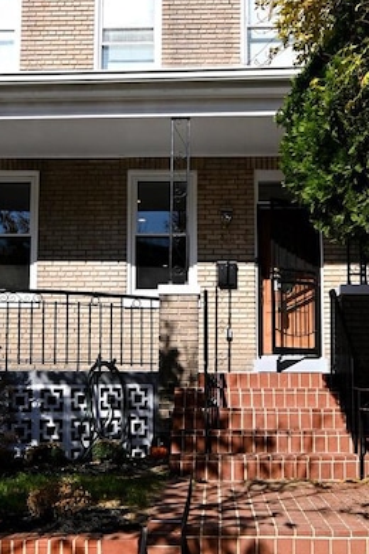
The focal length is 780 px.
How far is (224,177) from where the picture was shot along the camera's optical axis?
35.5 ft

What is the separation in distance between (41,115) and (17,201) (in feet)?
6.98

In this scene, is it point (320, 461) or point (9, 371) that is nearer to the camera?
point (320, 461)

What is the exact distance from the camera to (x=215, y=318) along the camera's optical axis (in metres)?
10.3

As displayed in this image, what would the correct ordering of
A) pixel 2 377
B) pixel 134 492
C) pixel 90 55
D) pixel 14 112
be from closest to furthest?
pixel 134 492 < pixel 2 377 < pixel 14 112 < pixel 90 55

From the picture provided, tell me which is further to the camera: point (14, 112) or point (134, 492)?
point (14, 112)

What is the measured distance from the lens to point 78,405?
8438mm

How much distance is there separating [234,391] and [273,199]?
12.0ft

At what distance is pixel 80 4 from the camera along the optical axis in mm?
11691

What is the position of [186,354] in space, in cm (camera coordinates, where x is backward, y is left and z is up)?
(-826, -2, -84)

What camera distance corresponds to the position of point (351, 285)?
368 inches

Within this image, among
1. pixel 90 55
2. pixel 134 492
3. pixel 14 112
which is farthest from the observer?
pixel 90 55

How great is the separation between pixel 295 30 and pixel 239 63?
4.84 m

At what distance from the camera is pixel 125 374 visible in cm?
851

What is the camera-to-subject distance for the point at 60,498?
5479 mm

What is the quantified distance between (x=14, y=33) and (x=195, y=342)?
19.8ft

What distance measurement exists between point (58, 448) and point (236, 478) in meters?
1.94

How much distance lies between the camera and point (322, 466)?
705 centimetres

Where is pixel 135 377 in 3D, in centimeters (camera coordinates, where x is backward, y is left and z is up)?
(-860, 54, -112)

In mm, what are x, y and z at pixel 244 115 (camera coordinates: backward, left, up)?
(-9183, -697, 1857)

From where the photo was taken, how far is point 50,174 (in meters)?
11.1

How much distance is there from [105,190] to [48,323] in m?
2.08
